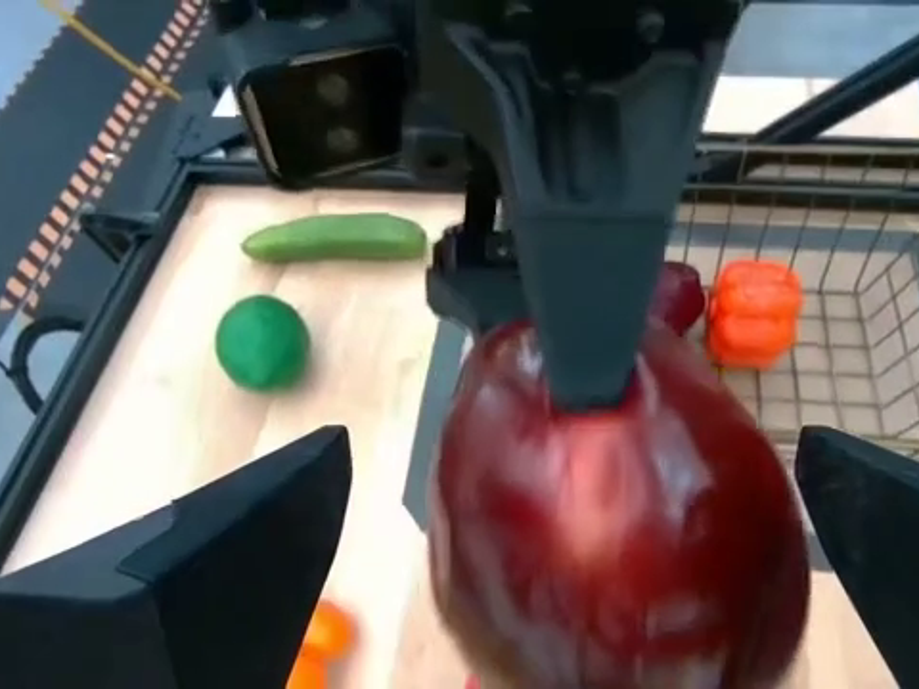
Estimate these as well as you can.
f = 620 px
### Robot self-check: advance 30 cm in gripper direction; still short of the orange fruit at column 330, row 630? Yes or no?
no

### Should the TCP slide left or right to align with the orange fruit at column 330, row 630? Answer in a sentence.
To line up with the orange fruit at column 330, row 630, the gripper must shift left.

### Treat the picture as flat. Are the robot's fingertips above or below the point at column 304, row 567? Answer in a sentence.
The robot's fingertips appear above the point at column 304, row 567 in the picture.

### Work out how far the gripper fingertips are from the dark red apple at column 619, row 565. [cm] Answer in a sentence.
The dark red apple at column 619, row 565 sits 2.1 cm from the gripper's fingertips.

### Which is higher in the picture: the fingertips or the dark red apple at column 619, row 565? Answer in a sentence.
The fingertips are higher in the picture.

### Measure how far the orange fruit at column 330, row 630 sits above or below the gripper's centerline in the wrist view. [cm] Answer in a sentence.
Looking through the wrist camera, the vertical separation between the gripper's forward line and the orange fruit at column 330, row 630 is 23.4 cm down.

